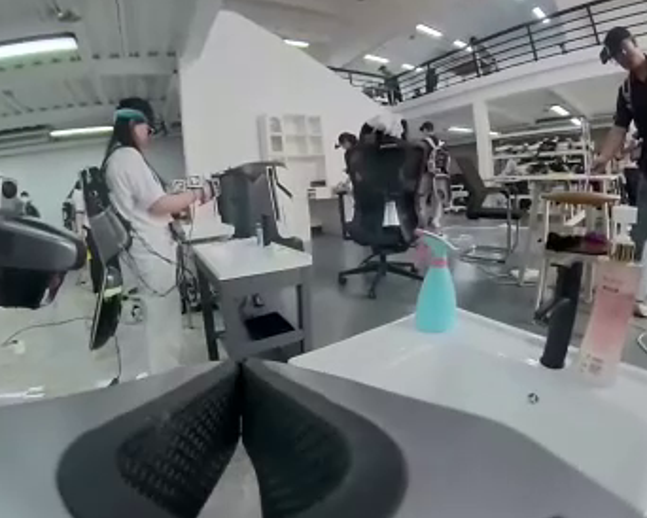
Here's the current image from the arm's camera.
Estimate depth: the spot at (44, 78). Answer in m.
2.034 m.
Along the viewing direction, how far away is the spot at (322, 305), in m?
2.054 m.
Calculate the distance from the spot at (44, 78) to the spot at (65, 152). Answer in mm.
1654 mm.
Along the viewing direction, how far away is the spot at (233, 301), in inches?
44.4 in.
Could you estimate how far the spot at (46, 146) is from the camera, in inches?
122.6 in.
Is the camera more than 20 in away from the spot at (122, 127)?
Yes.
